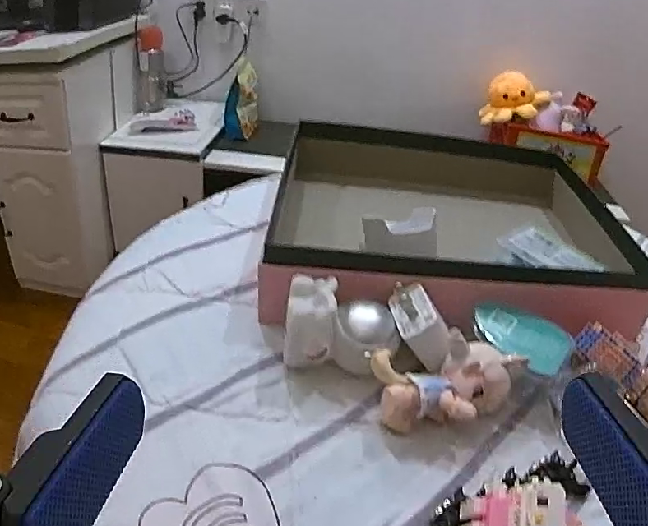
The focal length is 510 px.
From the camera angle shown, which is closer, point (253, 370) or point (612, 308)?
point (253, 370)

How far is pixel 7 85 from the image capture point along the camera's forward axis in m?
1.013

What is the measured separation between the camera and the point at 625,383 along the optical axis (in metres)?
0.261

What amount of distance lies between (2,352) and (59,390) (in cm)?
117.5

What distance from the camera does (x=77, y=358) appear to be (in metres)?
0.278

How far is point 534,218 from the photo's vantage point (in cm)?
48.0

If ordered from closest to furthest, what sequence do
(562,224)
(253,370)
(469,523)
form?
(469,523)
(253,370)
(562,224)

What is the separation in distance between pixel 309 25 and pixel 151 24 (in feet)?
1.626

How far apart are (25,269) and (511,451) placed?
148.2 centimetres

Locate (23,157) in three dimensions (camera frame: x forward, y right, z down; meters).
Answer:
(1.124, -0.780, -0.259)

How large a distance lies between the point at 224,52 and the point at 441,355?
1.420 meters

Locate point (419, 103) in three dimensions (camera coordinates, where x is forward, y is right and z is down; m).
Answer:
(1.501, 0.296, -0.493)

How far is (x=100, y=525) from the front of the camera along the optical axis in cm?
19.4

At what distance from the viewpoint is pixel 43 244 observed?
4.199 feet

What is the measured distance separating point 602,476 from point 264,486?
17.6 centimetres

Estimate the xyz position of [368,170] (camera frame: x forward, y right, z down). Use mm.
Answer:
(513, 46, -95)

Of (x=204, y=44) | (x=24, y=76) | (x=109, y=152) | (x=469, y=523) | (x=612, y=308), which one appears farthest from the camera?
(x=204, y=44)

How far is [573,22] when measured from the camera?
50.81 inches

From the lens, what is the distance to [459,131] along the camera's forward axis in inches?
60.25

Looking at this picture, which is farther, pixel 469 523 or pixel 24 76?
pixel 24 76

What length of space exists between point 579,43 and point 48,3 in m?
1.562

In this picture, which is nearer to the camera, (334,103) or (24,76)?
(24,76)

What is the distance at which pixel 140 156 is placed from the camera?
1.264 metres
